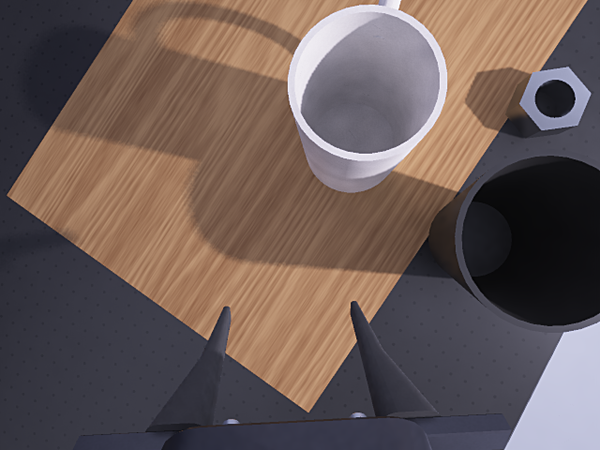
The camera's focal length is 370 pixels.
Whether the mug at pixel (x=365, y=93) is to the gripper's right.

Yes.

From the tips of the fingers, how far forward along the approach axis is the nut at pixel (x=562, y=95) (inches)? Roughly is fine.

Approx. 5 inches.

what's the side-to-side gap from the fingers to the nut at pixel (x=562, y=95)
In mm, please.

186 millimetres right.

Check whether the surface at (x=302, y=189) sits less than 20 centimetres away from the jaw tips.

Yes.

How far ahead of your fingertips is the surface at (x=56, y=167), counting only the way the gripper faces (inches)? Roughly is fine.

Approx. 6 inches.

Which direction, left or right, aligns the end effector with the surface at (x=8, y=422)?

Left.

